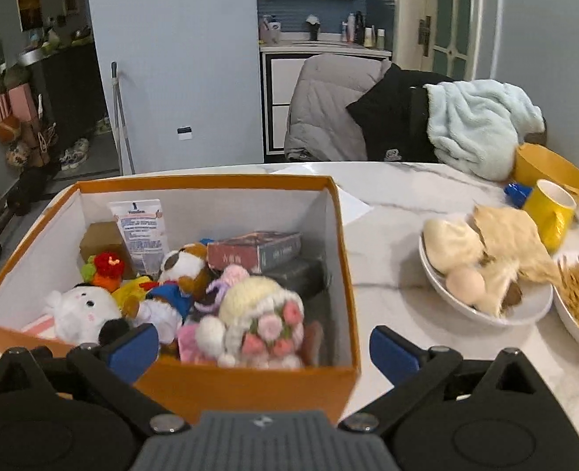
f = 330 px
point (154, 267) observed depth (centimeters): 36.6
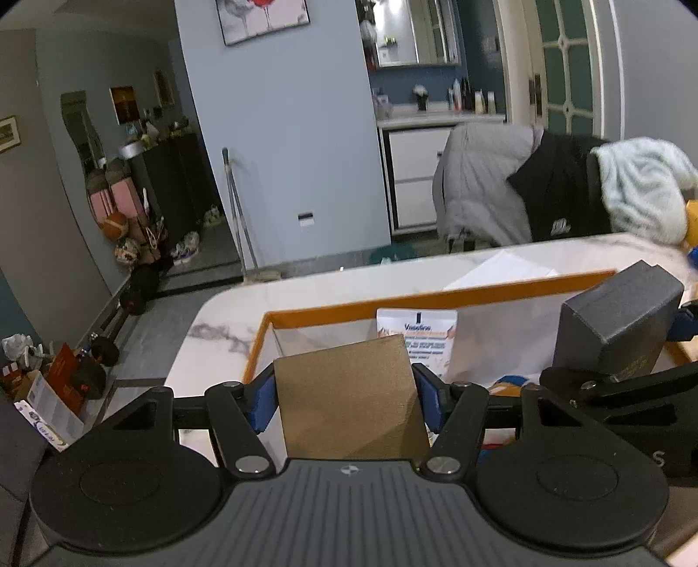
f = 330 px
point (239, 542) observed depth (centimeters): 4.0
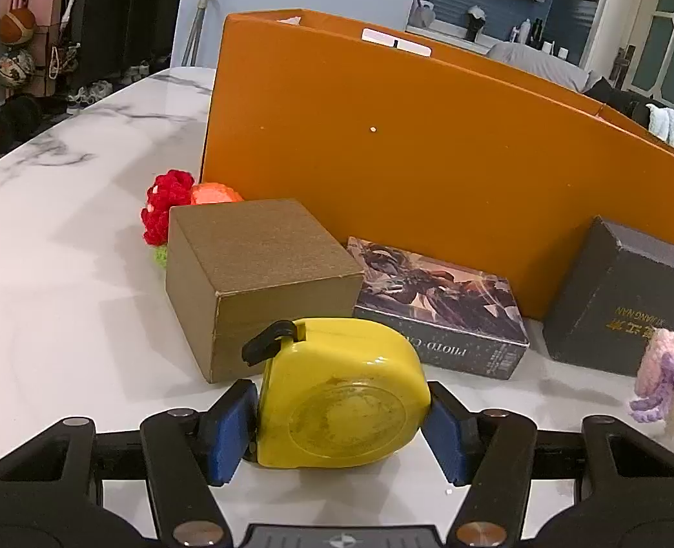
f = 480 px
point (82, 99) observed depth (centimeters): 224.9
